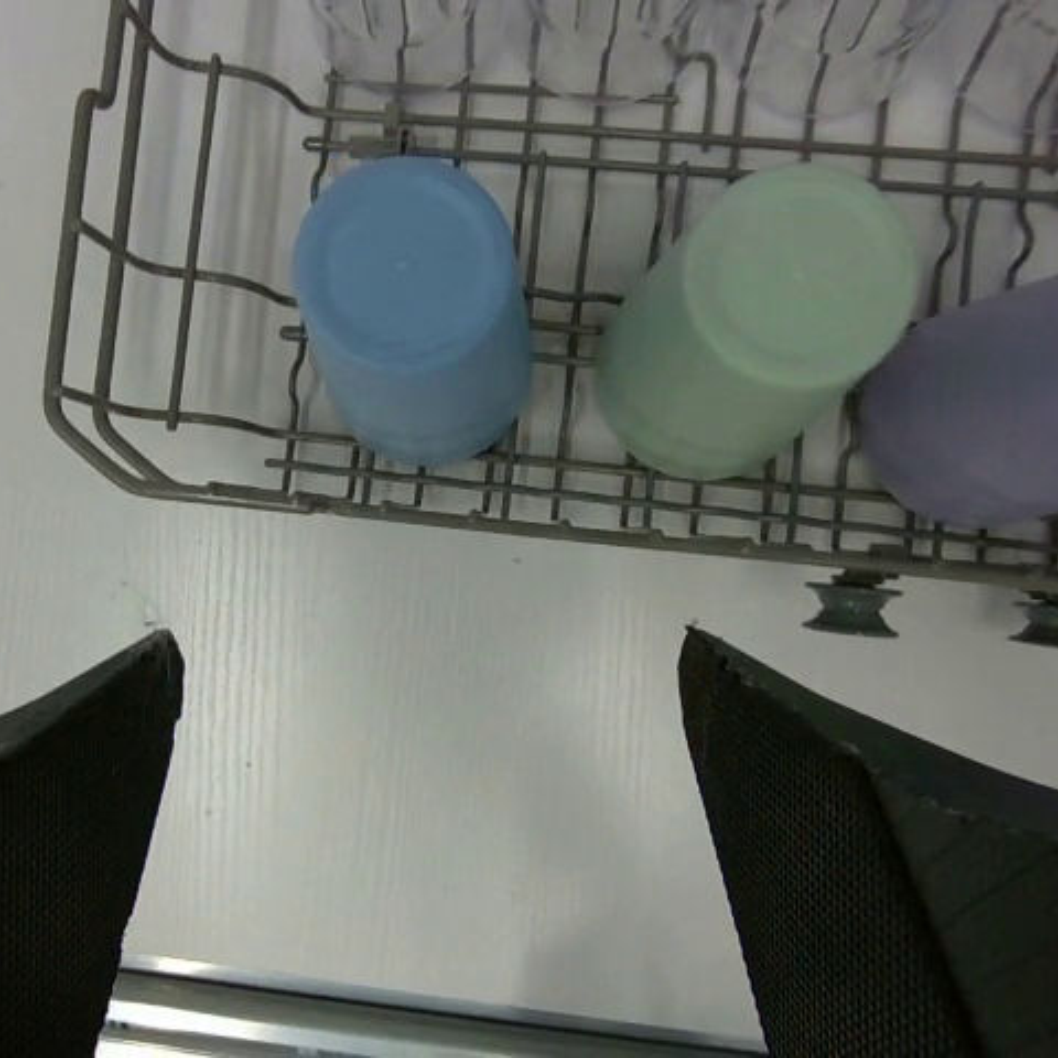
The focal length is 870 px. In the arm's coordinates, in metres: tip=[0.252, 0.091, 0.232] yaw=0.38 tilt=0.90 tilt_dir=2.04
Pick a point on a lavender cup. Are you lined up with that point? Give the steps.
Lavender cup: at (1015, 397)
Where the gripper would land, going straight down: (488, 592)
Gap right in the image ≈ 0.157 m
Gap up in the image ≈ 0.061 m
Image right, in the arm's axes = (cos(yaw), sin(yaw)) = (cos(0.38), sin(0.38)) = (0.929, 0.371)
Image up, in the arm's axes = (-sin(yaw), cos(yaw)) = (-0.371, 0.929)
Move = gap right × image right + gap up × image up = 0.157 × (0.929, 0.371) + 0.061 × (-0.371, 0.929) = (0.123, 0.115) m
Goal = tip + move = (0.252, 0.091) + (0.123, 0.115) = (0.375, 0.206) m
Distance to move = √(0.123² + 0.115²) = 0.168 m
Lined up (within 0.02 m)? 0.168 ≥ 0.02, so no
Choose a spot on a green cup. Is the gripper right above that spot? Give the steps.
Green cup: at (761, 309)
Where the gripper would land, going straight down: (488, 592)
Gap right in the image ≈ 0.078 m
Gap up in the image ≈ 0.080 m
Image right, in the arm's axes = (cos(yaw), sin(yaw)) = (cos(0.38), sin(0.38)) = (0.929, 0.371)
Image up, in the arm's axes = (-sin(yaw), cos(yaw)) = (-0.371, 0.929)
Move = gap right × image right + gap up × image up = 0.078 × (0.929, 0.371) + 0.080 × (-0.371, 0.929) = (0.043, 0.103) m
Goal = tip + move = (0.252, 0.091) + (0.043, 0.103) = (0.295, 0.194) m
Distance to move = √(0.043² + 0.103²) = 0.112 m
Lined up (within 0.02 m)? 0.112 ≥ 0.02, so no
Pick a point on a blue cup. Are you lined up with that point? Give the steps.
Blue cup: at (408, 298)
Where the gripper would land, going straight down: (488, 592)
Gap right in the image ≈ -0.013 m
Gap up in the image ≈ 0.085 m
Image right, in the arm's axes = (cos(yaw), sin(yaw)) = (cos(0.38), sin(0.38)) = (0.929, 0.371)
Image up, in the arm's axes = (-sin(yaw), cos(yaw)) = (-0.371, 0.929)
Move = gap right × image right + gap up × image up = -0.013 × (0.929, 0.371) + 0.085 × (-0.371, 0.929) = (-0.044, 0.074) m
Goal = tip + move = (0.252, 0.091) + (-0.044, 0.074) = (0.208, 0.165) m
Distance to move = √((-0.044)² + 0.074²) = 0.086 m
Lined up (within 0.02 m)? 0.086 ≥ 0.02, so no
